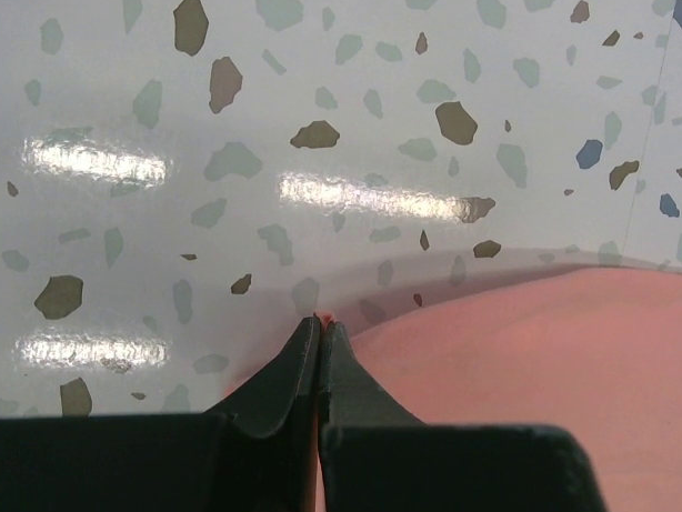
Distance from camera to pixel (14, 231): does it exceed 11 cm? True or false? True.
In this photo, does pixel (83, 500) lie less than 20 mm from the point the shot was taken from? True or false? False.
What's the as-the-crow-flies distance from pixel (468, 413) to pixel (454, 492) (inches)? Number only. 8
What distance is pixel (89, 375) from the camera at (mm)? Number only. 170
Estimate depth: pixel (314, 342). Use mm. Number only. 118
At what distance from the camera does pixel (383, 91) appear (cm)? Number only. 18
